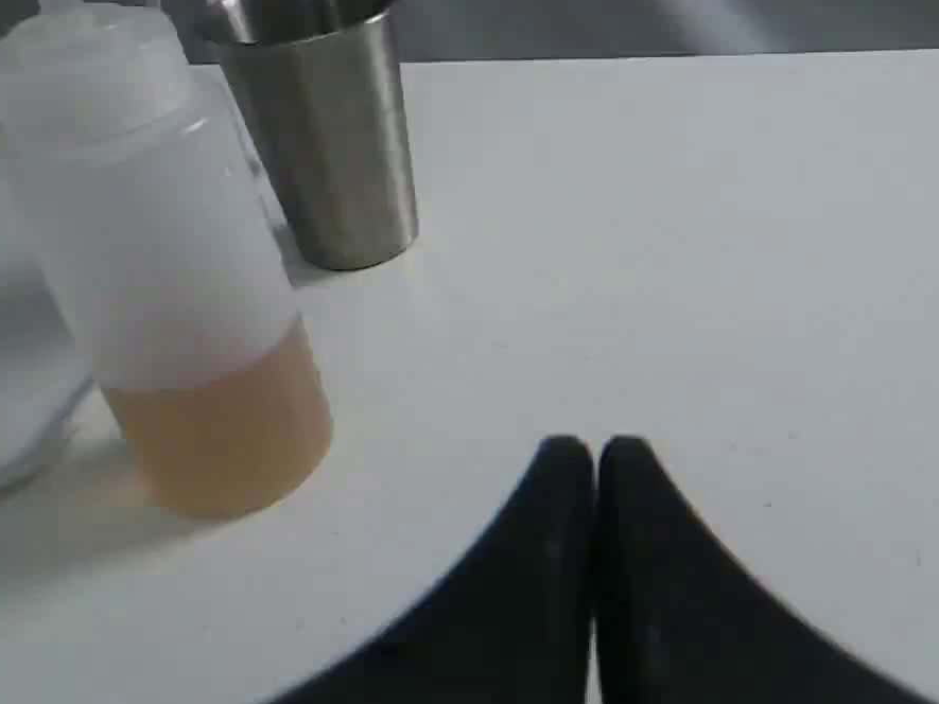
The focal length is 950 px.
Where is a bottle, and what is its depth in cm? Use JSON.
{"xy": [115, 155], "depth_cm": 27.4}
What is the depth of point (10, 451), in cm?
38.1
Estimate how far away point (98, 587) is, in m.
0.328
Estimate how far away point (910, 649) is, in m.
0.292
